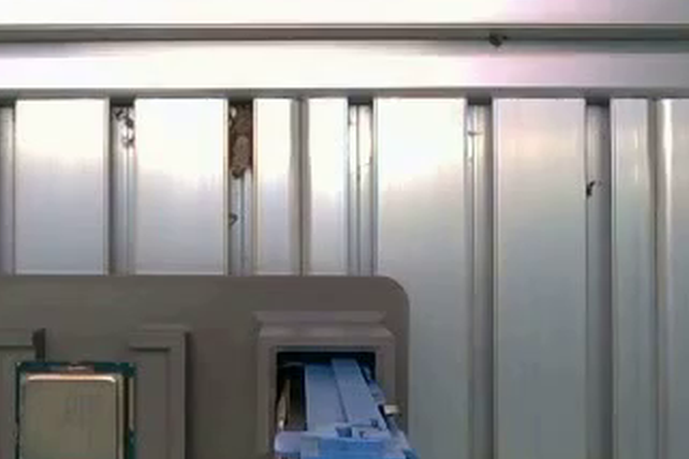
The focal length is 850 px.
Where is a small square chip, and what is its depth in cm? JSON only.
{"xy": [74, 402], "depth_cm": 26.1}
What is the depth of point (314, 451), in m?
0.143
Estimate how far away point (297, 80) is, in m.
0.286
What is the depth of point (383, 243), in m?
0.284
